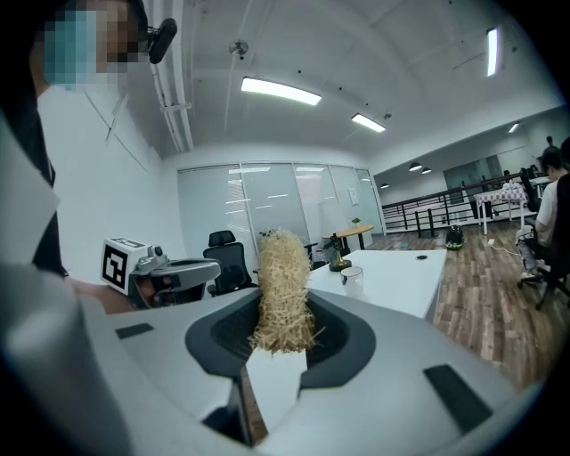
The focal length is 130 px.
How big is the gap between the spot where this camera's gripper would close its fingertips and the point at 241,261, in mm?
1799

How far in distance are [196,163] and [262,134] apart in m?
1.541

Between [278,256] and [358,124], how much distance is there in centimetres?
489.3

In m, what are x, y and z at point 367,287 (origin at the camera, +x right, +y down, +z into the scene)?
(0.330, 0.246, 0.451)

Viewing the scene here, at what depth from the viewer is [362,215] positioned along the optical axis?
3.552 metres

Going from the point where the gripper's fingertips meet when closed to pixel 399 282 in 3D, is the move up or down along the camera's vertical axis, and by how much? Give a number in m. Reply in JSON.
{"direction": "down", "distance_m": 0.166}

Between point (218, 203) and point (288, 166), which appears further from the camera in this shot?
point (288, 166)

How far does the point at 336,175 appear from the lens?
3.325m

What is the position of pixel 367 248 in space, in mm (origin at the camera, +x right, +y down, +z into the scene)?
(2259, 634, 3253)

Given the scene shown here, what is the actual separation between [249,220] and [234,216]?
0.892 feet

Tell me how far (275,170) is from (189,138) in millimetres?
1709

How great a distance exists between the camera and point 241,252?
180.6 centimetres

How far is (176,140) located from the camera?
161.2 cm

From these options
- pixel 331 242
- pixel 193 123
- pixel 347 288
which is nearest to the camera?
pixel 347 288

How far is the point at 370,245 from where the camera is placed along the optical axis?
133.90 inches

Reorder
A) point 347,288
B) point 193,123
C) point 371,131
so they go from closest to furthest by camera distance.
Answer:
point 347,288
point 193,123
point 371,131

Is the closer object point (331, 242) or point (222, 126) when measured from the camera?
point (331, 242)

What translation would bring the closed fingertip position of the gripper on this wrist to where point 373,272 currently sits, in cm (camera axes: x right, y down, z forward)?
(43.4, 17.2, 44.2)

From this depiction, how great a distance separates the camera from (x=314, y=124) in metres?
3.139

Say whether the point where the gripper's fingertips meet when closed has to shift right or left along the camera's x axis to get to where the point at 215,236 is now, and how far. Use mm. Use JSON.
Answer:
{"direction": "left", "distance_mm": 890}

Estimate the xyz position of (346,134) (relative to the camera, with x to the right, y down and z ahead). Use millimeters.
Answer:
(2034, -2894, 3601)

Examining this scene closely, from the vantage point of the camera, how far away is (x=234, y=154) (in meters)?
2.389

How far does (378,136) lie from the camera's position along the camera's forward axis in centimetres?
354.4

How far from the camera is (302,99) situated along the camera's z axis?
165.7 cm

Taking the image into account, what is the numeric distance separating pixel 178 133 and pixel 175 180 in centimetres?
78.2

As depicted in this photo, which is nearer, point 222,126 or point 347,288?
point 347,288

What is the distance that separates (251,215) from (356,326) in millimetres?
2406
